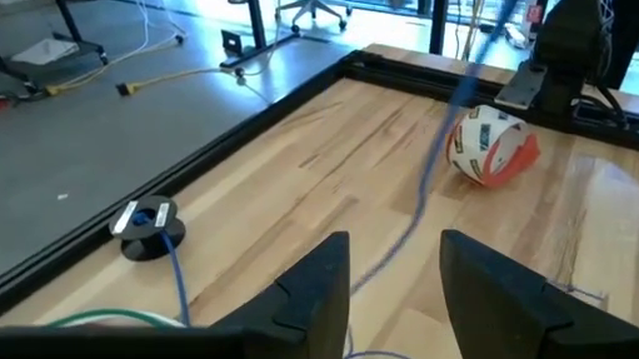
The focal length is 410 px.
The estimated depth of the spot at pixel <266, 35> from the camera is 127.6 inches.
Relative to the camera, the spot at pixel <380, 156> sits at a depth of 21.6 inches.
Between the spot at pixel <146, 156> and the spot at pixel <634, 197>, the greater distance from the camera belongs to the spot at pixel <146, 156>.
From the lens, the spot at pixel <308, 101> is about 27.1 inches away.
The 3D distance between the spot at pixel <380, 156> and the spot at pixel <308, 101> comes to 7.9 inches.
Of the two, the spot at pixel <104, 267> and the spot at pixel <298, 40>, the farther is the spot at pixel <298, 40>.
